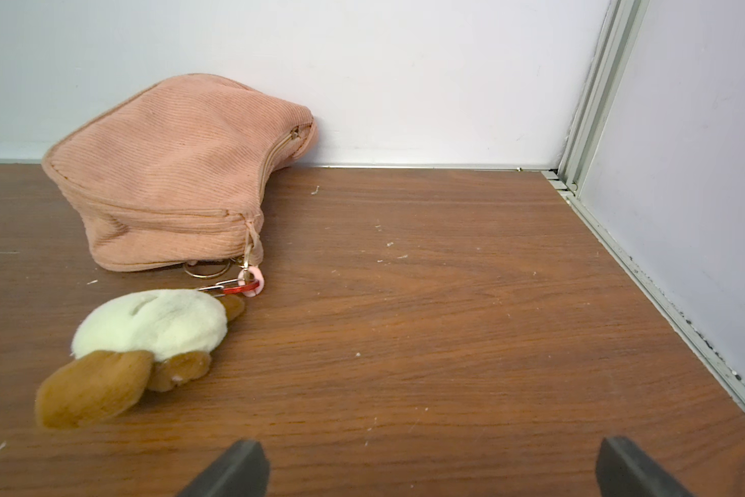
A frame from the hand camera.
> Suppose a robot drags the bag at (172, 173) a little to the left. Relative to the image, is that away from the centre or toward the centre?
Away from the centre.
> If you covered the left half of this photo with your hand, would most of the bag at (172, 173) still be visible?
No.
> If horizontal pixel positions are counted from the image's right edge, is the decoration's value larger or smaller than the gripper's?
Larger.
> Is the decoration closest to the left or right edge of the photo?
Left.
